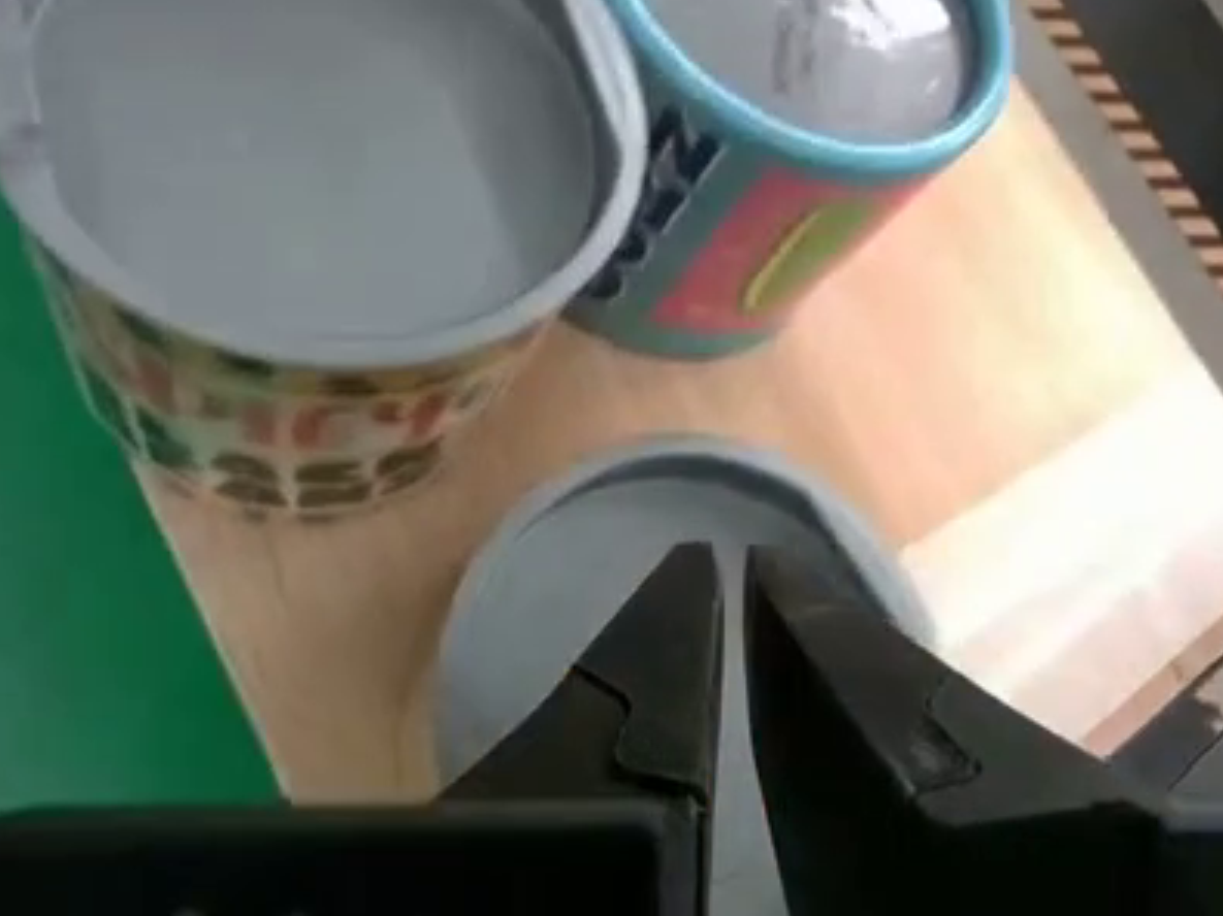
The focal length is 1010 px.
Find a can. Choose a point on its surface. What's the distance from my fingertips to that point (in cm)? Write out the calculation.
Where the fingertips would meet: pixel (752, 596), depth ≈ 10.9 cm
Can: pixel (295, 72), depth ≈ 10.1 cm
Ahead = object depth - fingertip depth = 10.1 - 10.9 = -0.8 cm
Right of the fingertips ≈ -4.7 cm
Down from the fingertips ≈ -5.4 cm
Total distance = √(ahead² + right² + down²) = √((-0.8)² + (-4.7)² + (-5.4)²) = 7.2 cm
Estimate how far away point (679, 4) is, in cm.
12.7
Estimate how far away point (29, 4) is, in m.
0.093
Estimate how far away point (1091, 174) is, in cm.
167.7
